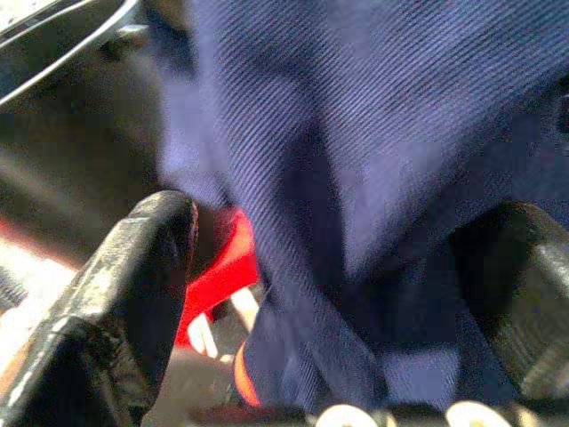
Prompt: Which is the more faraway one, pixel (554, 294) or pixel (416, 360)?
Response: Pixel (416, 360) is deeper.

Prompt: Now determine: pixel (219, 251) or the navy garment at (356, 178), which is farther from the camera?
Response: Pixel (219, 251), by depth.

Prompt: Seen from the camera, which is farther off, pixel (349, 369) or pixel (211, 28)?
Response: Probably pixel (349, 369).

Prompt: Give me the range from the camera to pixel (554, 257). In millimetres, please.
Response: It's about 64mm away.

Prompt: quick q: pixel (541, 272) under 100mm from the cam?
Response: yes

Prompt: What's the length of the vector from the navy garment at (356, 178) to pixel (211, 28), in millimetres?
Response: roughly 37mm

